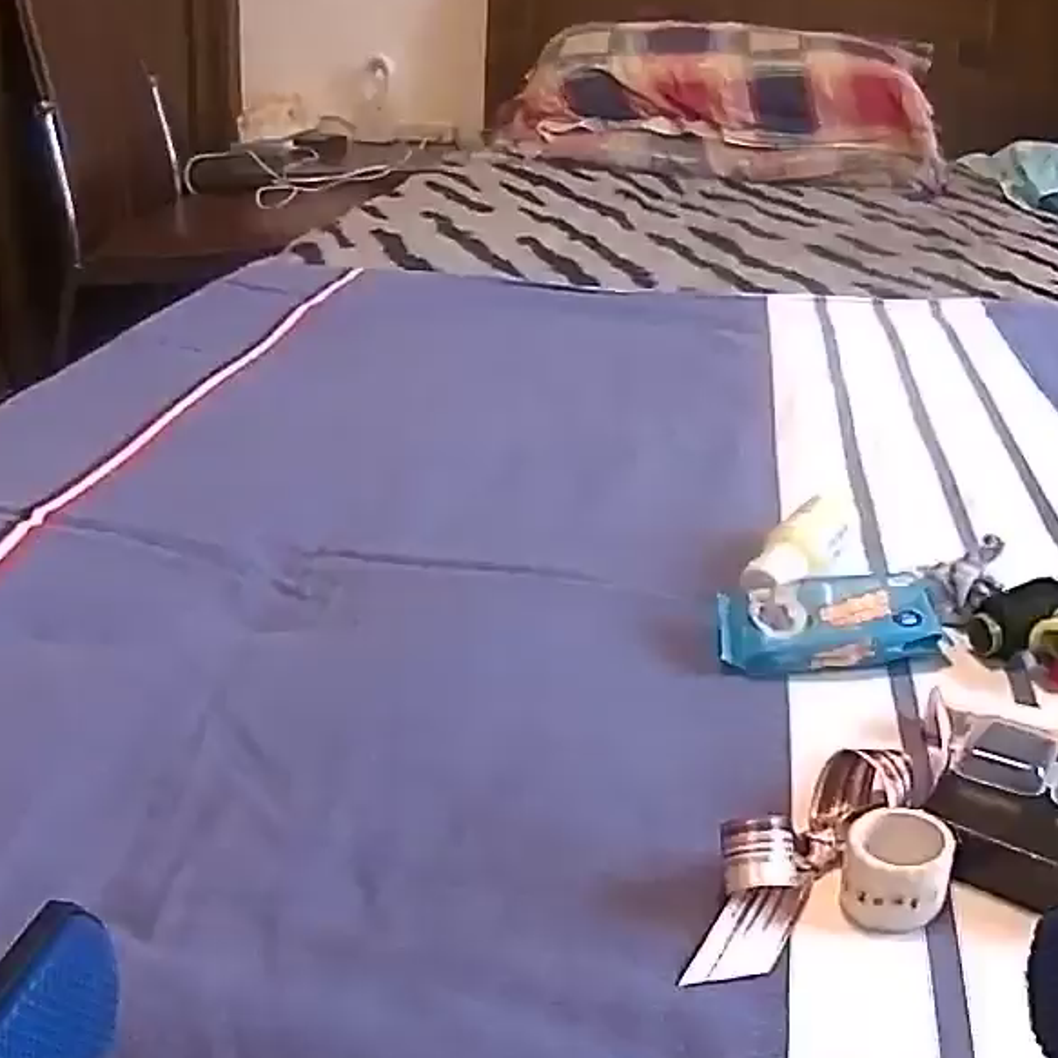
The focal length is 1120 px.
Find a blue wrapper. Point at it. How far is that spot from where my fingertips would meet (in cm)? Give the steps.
Where the fingertips would meet: pixel (580, 889), depth ≈ 13.1 cm
Blue wrapper: pixel (815, 625), depth ≈ 46.5 cm
Ahead = object depth − fingertip depth = 46.5 − 13.1 = 33.4 cm
Right of the fingertips ≈ 9.8 cm
Down from the fingertips ≈ -2.3 cm
Distance = √(ahead² + right² + down²) = √(33.4² + 9.8² + (-2.3)²) = 34.9 cm
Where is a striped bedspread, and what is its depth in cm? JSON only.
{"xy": [875, 247], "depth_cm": 120.4}
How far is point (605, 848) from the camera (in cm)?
36.3
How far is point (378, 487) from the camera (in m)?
0.606
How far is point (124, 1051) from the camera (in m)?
0.286
